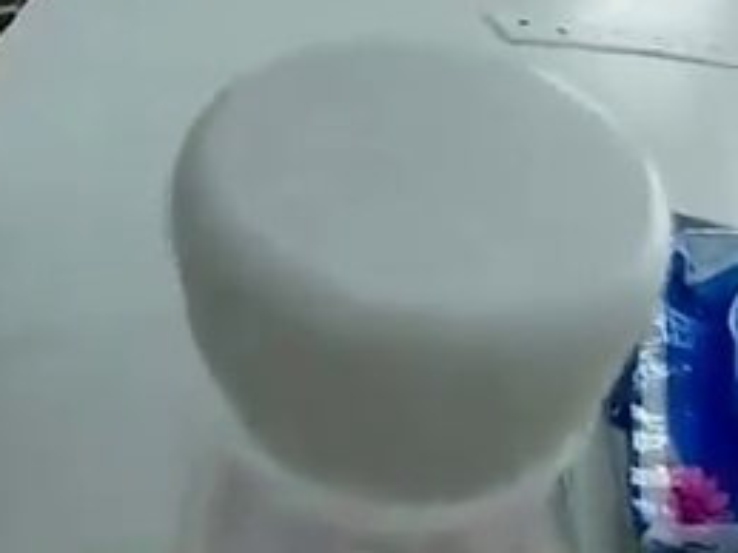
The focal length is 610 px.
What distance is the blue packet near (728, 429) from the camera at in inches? 7.4
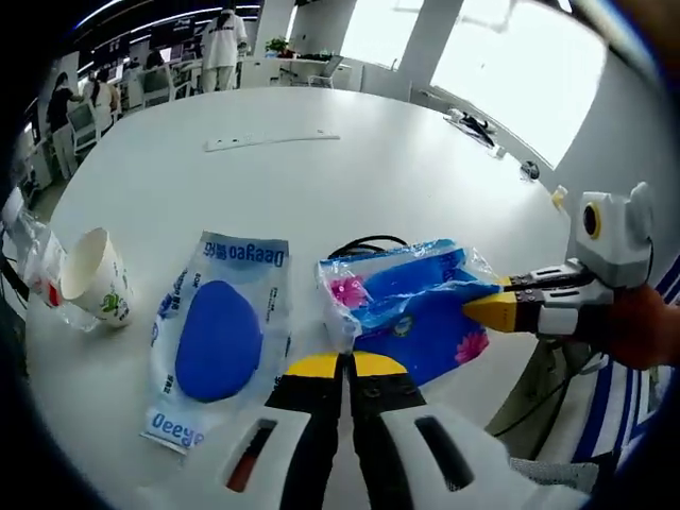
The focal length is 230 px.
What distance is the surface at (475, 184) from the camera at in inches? 20.6
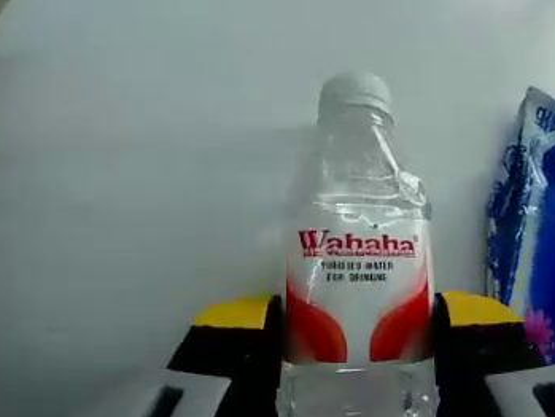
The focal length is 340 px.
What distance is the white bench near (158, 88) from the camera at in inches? 6.9
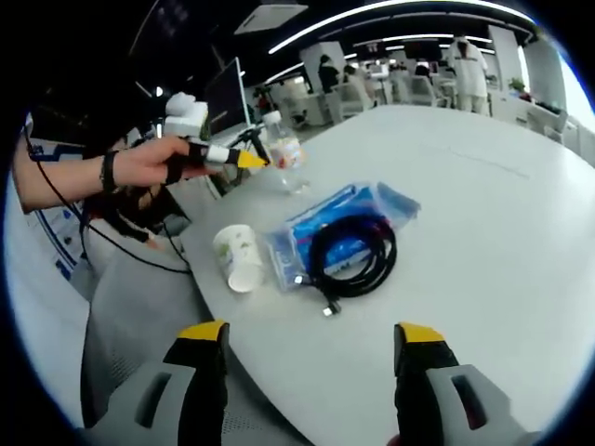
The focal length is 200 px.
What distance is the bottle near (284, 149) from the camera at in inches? 13.6
